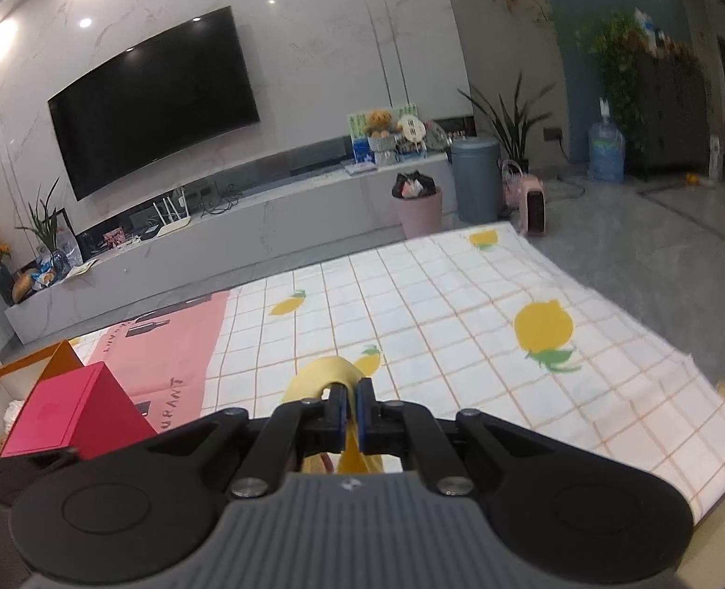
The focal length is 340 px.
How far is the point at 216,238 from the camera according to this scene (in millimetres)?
1645

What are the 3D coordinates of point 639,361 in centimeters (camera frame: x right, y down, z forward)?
(28.3, 6.6, 27.1)

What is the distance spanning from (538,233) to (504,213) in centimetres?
27.5

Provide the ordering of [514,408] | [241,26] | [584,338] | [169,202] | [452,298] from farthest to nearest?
[169,202]
[241,26]
[452,298]
[584,338]
[514,408]

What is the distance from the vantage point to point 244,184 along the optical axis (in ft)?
5.888

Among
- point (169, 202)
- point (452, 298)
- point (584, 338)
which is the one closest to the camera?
point (584, 338)

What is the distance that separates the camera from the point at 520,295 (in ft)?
1.324

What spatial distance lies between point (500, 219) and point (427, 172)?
0.432 m

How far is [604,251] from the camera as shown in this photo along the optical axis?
1.227 m

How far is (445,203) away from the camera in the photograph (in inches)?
67.51

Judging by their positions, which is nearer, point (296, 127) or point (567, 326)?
point (567, 326)

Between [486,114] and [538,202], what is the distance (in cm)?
77.2

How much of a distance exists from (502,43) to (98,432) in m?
2.384

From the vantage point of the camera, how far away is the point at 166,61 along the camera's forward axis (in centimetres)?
127.0

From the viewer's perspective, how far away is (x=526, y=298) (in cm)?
39.4

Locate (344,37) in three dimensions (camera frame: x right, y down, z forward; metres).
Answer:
(-0.085, -1.353, 1.483)

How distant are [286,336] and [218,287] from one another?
1.335 m

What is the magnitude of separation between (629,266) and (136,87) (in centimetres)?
243.8

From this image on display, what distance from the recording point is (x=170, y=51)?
124.9 centimetres

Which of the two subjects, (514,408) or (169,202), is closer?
(514,408)

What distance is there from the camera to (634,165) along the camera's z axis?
1.863 meters

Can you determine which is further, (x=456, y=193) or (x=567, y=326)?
(x=456, y=193)

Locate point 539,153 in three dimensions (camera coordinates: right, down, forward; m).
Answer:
(1.179, -0.936, 1.985)
